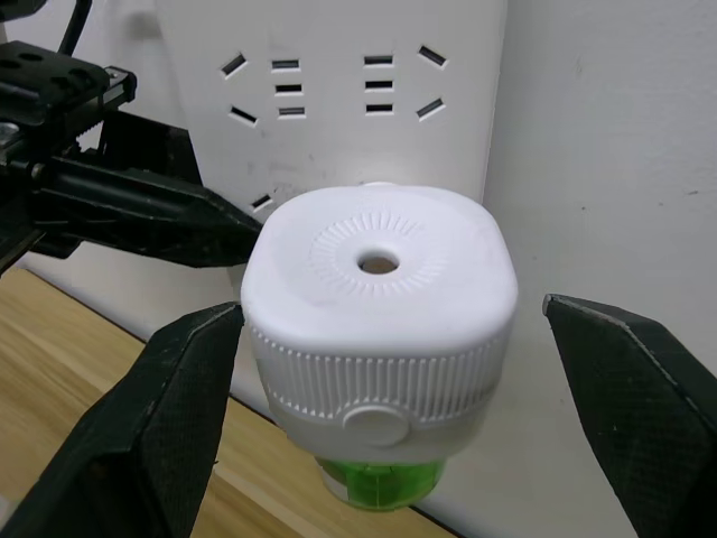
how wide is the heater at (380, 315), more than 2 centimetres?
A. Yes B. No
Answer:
A
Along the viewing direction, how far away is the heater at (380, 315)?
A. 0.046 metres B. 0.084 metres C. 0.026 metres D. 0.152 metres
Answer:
B
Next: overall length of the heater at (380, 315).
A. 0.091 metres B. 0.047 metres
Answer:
A
